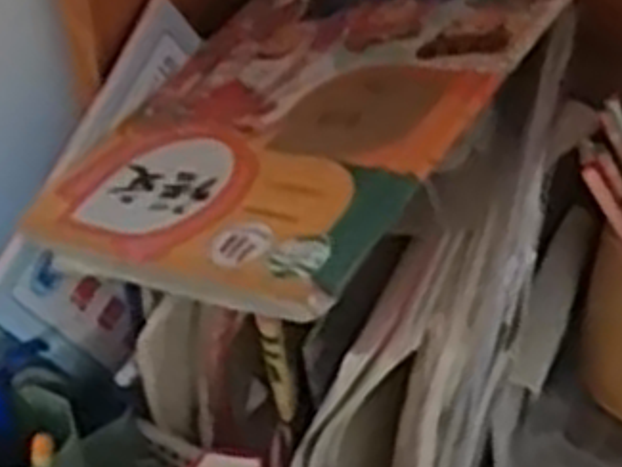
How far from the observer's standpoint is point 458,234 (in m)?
0.65

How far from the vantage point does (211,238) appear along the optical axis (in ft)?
2.01

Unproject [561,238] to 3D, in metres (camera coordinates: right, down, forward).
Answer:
(0.143, 0.003, 0.790)

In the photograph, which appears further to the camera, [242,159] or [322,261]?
[242,159]

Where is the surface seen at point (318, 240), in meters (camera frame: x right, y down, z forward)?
(0.003, 0.003, 0.579)

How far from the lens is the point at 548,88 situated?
0.66m

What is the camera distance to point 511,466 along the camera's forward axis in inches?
29.64

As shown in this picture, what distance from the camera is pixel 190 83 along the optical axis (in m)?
0.72

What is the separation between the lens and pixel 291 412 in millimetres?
680

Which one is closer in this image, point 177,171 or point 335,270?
point 335,270

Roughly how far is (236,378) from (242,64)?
0.17 meters

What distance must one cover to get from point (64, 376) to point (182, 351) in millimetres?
63

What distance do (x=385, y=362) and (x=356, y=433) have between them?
0.209ft

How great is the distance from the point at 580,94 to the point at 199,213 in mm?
222

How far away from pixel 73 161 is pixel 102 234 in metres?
0.06

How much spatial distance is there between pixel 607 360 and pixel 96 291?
26.7 cm

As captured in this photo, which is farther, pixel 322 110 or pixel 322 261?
pixel 322 110

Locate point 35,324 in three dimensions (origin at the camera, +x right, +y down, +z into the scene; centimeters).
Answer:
(-13.6, 4.5, 70.0)

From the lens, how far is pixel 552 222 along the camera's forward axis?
79.0 centimetres

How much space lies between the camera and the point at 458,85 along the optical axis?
62.1cm

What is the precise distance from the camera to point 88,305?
0.73 metres
